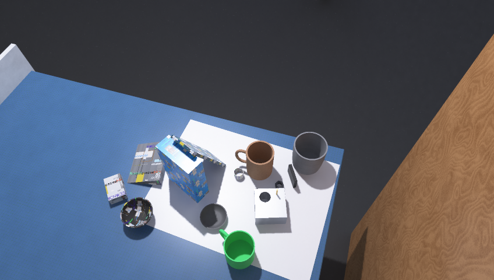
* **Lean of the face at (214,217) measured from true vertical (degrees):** 90
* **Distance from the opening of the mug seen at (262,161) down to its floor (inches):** 4
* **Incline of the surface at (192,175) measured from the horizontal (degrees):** 90
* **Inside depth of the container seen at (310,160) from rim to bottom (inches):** 4
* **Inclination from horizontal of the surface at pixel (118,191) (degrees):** 0
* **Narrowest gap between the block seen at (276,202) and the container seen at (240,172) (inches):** 3
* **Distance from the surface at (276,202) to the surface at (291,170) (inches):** 5
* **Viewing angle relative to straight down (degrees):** 34
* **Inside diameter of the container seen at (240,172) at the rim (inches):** 1
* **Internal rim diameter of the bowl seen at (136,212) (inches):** 4
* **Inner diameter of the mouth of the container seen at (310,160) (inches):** 4
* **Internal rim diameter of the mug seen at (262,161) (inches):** 3
